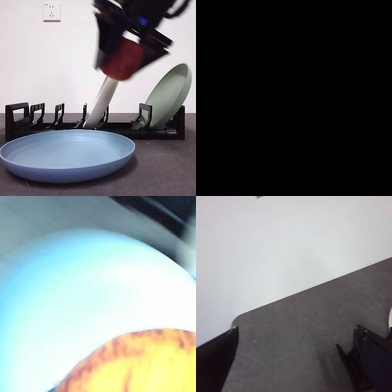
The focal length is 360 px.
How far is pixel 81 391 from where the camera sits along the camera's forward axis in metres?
0.076

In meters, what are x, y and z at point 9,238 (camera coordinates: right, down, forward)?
(-0.074, -0.046, 0.333)

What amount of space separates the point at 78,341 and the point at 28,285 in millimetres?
59

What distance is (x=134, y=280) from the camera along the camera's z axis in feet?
0.929

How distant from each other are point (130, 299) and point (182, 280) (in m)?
0.045

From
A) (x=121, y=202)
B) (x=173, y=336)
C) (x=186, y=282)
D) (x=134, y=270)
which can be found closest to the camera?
(x=173, y=336)

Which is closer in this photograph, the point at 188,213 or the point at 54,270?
the point at 188,213

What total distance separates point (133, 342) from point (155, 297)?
19.6cm

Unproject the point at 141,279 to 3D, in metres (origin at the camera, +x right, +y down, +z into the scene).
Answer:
(0.033, -0.011, 0.280)

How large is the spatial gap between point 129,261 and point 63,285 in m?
0.059

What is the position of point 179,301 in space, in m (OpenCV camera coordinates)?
(0.059, 0.005, 0.264)

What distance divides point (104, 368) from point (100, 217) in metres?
0.247

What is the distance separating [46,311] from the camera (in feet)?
0.994

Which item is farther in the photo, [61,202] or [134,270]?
[61,202]

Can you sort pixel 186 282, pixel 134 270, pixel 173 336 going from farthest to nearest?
1. pixel 134 270
2. pixel 186 282
3. pixel 173 336

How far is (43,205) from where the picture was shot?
330mm

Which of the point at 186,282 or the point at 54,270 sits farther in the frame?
the point at 54,270

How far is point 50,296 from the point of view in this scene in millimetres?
306

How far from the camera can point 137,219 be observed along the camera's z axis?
0.982 feet

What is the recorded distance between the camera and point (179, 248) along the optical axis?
0.283 meters

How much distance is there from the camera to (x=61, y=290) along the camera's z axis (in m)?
0.305

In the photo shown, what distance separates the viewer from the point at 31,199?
0.335 metres

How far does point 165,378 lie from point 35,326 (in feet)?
0.783
